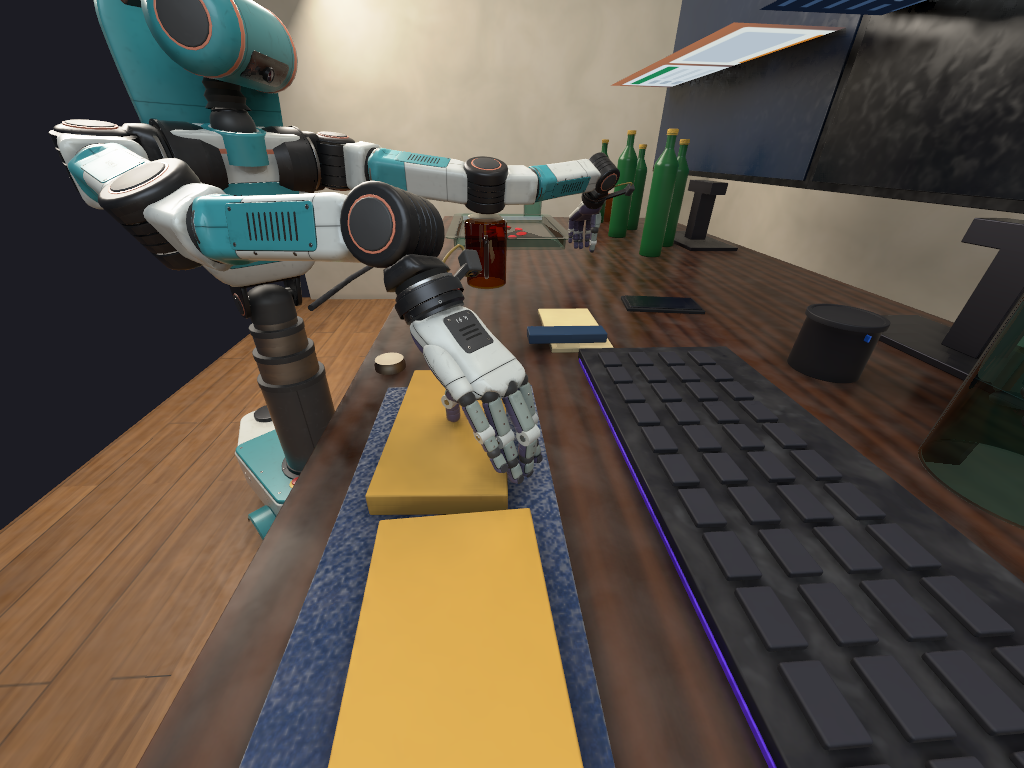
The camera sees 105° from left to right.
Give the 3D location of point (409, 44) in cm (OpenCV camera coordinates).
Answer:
(-62.8, -208.1, 241.1)

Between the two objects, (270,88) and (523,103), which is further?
(523,103)

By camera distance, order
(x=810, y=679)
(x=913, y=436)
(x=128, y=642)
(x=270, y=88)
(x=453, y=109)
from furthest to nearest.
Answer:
(x=453, y=109) > (x=128, y=642) > (x=270, y=88) > (x=913, y=436) > (x=810, y=679)

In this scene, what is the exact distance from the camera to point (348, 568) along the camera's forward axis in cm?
32.3

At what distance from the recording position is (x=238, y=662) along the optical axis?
0.876ft

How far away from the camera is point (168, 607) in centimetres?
103.4

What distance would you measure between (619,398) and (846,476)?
24.8 cm

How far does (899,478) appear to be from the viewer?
1.418 ft

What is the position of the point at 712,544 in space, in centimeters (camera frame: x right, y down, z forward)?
(16.6, 13.3, 32.5)

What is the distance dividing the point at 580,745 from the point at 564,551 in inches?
5.09

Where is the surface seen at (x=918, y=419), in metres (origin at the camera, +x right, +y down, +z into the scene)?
(0.549, 0.048, 0.531)

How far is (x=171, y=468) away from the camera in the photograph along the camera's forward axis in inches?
58.24

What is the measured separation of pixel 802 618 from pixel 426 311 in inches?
14.57

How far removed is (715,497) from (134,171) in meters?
0.709

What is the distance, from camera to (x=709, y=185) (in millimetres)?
1432

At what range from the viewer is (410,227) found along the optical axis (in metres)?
0.327

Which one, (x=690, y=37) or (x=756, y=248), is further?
(x=756, y=248)

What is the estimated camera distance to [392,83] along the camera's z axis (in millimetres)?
2501

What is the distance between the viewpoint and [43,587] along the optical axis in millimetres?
1075

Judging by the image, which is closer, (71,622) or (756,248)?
(71,622)

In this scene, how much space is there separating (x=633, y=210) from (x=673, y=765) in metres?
1.893

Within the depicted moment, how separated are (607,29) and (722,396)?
9.626ft

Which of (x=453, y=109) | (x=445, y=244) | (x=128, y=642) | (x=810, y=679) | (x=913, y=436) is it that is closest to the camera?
(x=810, y=679)
